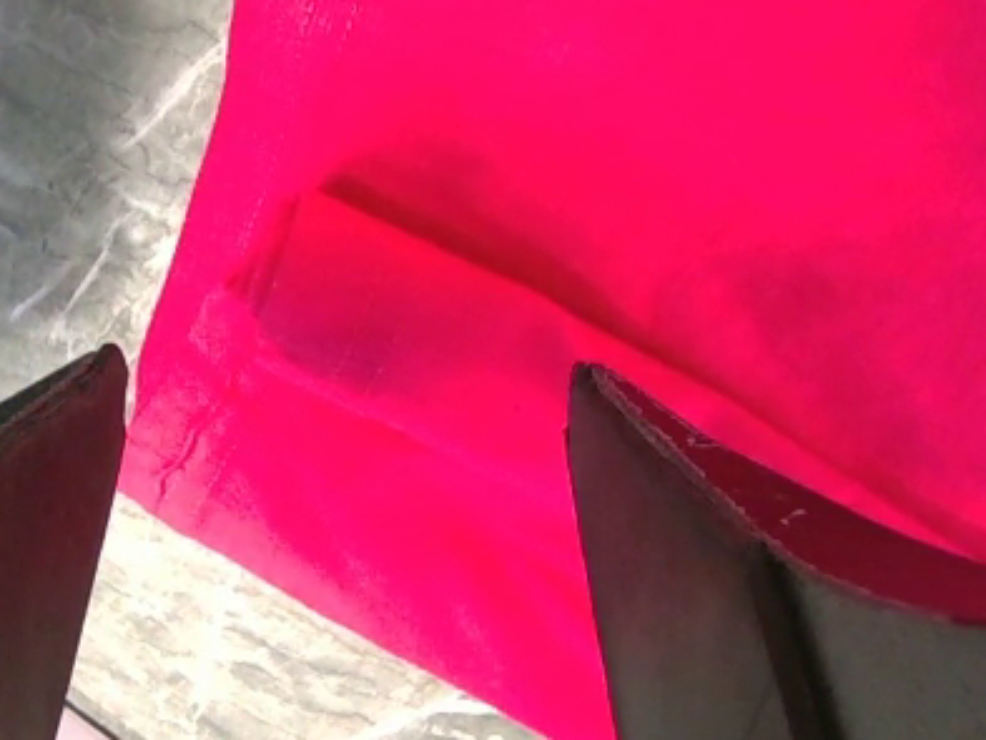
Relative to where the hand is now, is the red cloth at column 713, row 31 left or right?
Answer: right
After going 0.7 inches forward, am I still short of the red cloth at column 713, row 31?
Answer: yes
